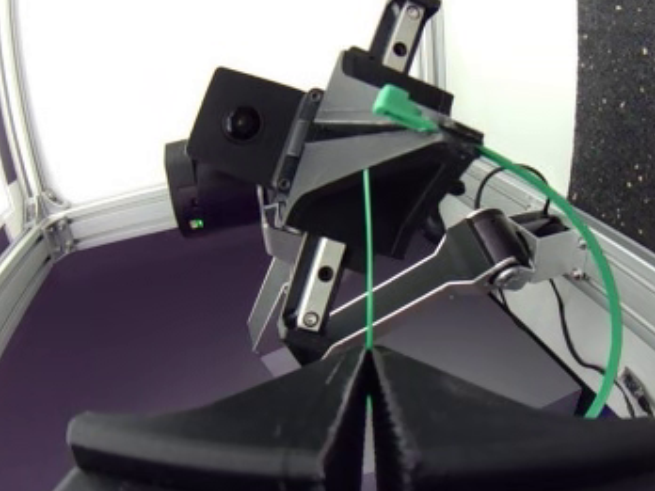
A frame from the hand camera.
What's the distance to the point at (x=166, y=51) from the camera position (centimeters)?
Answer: Looks like 63.7 cm.
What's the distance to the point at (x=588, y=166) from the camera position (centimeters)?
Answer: Looks like 40.6 cm.
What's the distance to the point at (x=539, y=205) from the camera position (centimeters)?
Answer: Looks like 48.0 cm.
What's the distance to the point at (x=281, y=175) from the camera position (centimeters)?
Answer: Looks like 18.0 cm.
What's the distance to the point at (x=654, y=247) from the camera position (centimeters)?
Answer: Looks like 33.1 cm.
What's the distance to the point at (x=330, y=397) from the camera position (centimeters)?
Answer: Looks like 6.5 cm.
